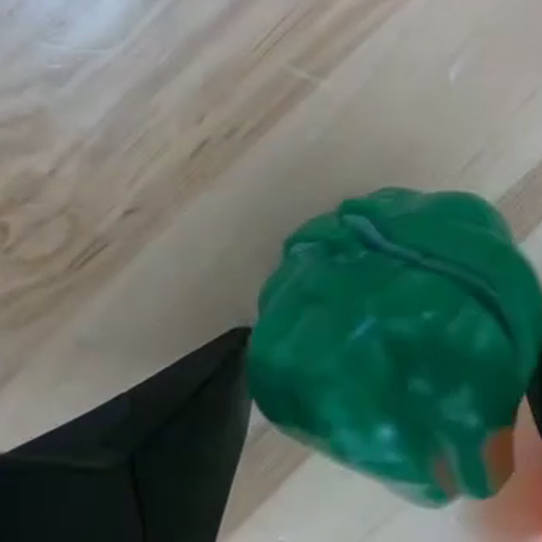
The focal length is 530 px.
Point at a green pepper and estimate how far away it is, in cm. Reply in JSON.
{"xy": [400, 337], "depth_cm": 7.9}
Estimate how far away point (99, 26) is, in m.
0.091
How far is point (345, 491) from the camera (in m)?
0.126
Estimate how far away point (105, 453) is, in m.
0.058
